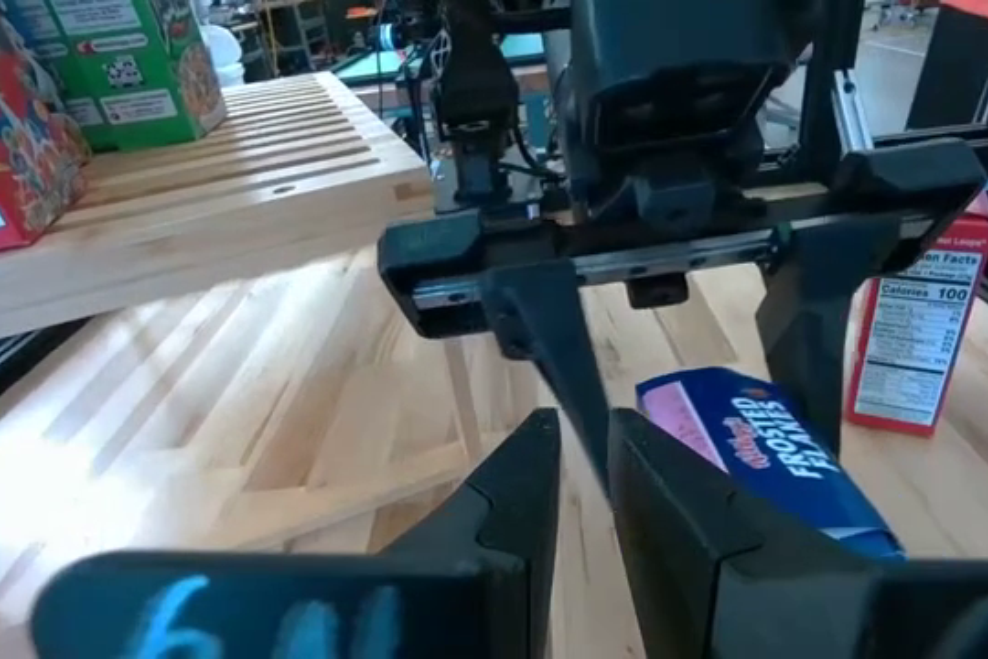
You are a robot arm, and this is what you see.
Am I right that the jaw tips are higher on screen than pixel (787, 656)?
yes
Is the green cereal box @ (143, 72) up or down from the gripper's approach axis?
up
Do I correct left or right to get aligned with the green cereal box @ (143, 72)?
left
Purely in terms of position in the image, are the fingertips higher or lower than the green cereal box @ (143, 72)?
lower
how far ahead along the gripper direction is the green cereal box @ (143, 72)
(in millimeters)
242
